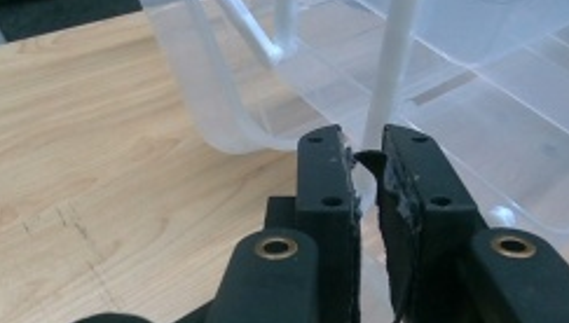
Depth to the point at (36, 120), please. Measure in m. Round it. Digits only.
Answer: 0.40
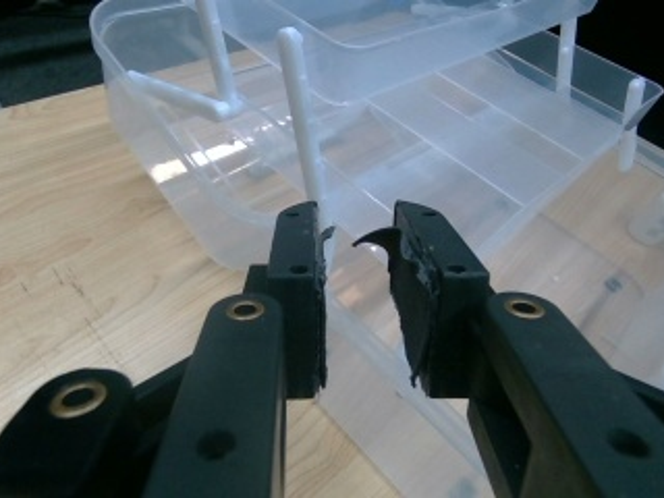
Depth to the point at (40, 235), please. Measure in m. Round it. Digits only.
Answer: 0.32
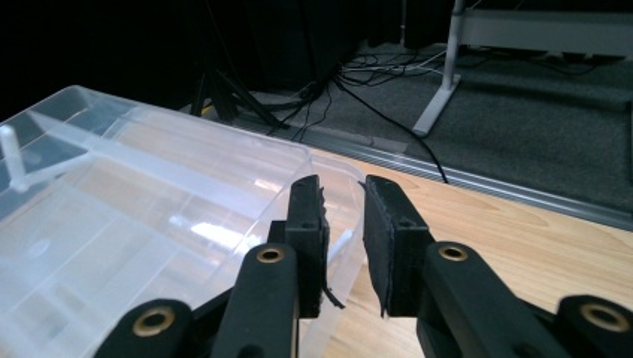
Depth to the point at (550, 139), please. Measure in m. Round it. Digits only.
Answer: 1.31
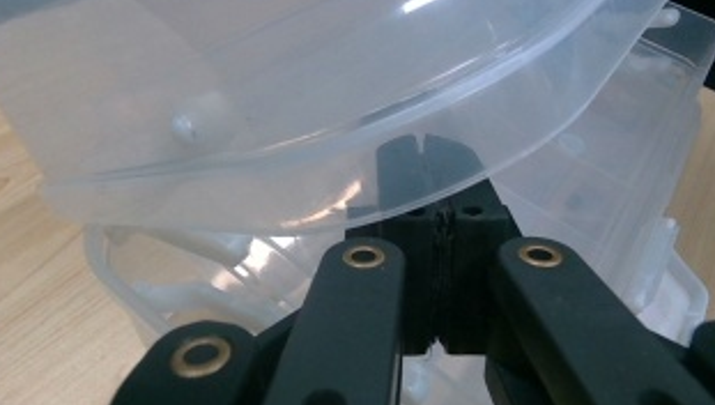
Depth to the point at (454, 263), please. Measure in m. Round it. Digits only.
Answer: 0.09
